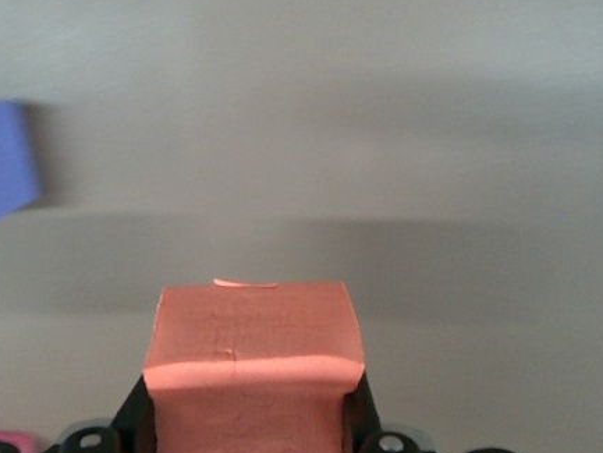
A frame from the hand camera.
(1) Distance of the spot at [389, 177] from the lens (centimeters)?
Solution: Around 32.5 centimeters
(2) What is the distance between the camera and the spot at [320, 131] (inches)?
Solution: Around 12.4 inches
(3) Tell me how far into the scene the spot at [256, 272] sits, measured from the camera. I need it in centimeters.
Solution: Around 33.7 centimeters
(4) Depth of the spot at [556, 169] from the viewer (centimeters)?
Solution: Around 32.9 centimeters
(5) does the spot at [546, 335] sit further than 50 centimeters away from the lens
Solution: No
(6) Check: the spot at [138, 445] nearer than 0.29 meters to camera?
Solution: Yes
